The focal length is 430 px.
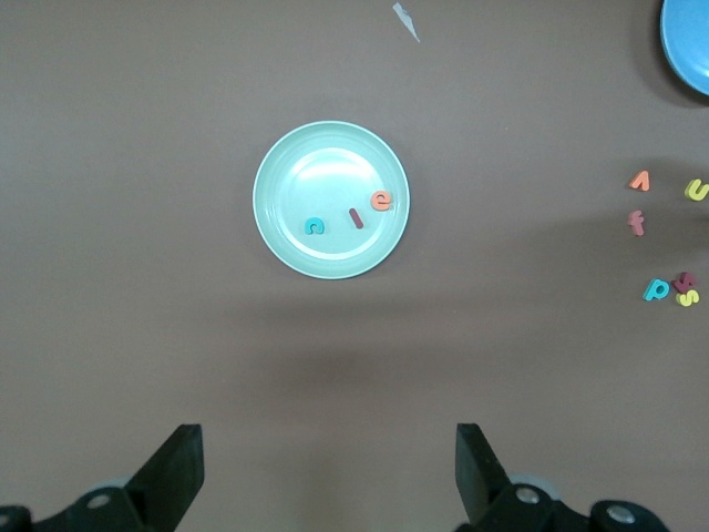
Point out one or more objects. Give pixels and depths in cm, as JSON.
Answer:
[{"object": "green plate", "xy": [322, 166], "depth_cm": 55.2}]

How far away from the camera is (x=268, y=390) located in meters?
0.607

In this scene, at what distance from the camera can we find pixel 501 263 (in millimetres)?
577

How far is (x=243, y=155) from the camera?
1.828 ft

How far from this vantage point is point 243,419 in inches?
24.14

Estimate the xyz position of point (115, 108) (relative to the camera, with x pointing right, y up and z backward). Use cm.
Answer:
(-31.2, 21.0, -54.8)

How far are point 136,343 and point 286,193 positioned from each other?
0.298 meters

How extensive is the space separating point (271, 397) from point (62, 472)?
1.103 feet

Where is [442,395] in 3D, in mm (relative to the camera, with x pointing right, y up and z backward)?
(120, -176, -606)

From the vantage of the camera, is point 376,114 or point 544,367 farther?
point 544,367

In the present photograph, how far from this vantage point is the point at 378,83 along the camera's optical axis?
54.3 centimetres

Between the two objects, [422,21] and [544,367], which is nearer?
[422,21]

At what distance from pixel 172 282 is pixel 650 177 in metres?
0.653

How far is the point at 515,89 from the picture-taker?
0.543 m

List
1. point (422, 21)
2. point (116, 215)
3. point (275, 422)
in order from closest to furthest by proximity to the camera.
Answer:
point (422, 21) → point (116, 215) → point (275, 422)

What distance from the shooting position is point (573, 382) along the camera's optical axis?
60.3cm

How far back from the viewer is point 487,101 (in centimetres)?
54.5

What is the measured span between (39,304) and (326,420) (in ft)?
1.413
